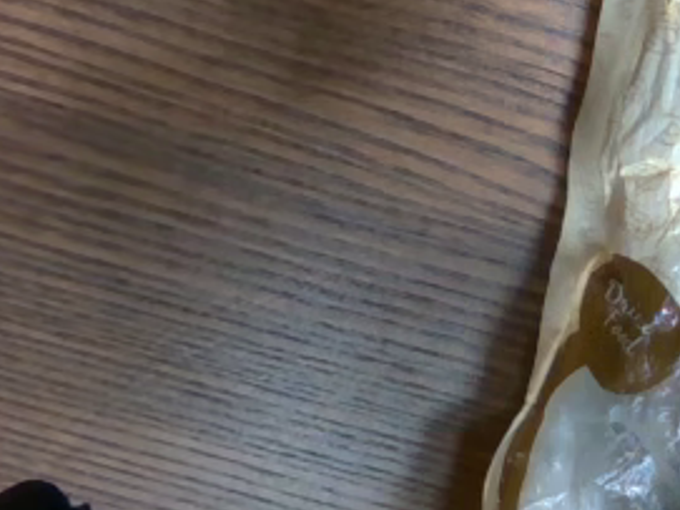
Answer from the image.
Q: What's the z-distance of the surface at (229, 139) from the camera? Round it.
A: 16 cm
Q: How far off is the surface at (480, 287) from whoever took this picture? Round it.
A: 16 cm
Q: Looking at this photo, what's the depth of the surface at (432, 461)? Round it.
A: 18 cm
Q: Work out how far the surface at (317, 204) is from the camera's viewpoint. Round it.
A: 16 cm
